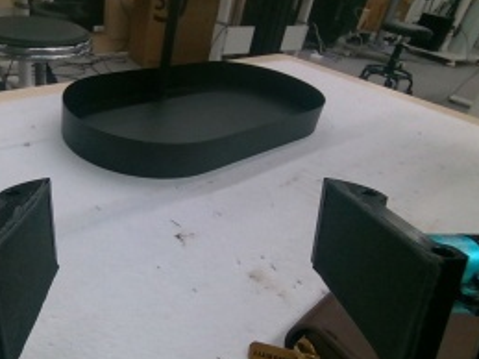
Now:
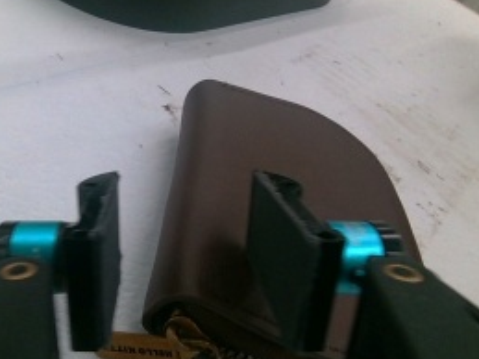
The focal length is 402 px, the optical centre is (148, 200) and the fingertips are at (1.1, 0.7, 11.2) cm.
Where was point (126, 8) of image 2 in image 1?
[144, 165]
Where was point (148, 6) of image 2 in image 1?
[160, 162]
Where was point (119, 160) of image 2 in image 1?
[143, 279]
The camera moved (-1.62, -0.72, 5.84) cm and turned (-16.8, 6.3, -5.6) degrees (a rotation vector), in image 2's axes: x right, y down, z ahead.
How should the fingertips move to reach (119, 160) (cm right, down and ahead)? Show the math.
Same point in image 1: (143, 279)
Lens distortion: small
With the camera's turn undone = (143, 279) rotated by (16.8, -6.3, 5.6) degrees = (97, 157)
Disparity in x = 97 − 119 = -22 px
Pixels from centre = 97 − 148 = -51 px
Depth = (focal length × move right − pixels from centre × move ahead) / disparity = (402 × (-1.62) − (-51) × 5.84) / (-22) = (-651.24 − (-297.84)) / (-22) = -353.4 / (-22) = 16.1 cm
Right of the camera = (x − centre x) × depth / focal length = (119 − 148) × 16.1 / 402 = -1.2 cm
Down from the camera = (y − centre y) × depth / focal length = (160 − 200) × 16.1 / 402 = -1.6 cm
From the fingertips = (right, down, depth) − fingertips = (-1.2, -1.6, 16.1) − (1.1, 0.7, 11.2) = (-2.3, -2.3, 4.9) cm
If I closed now, would that point be between the fingertips? no
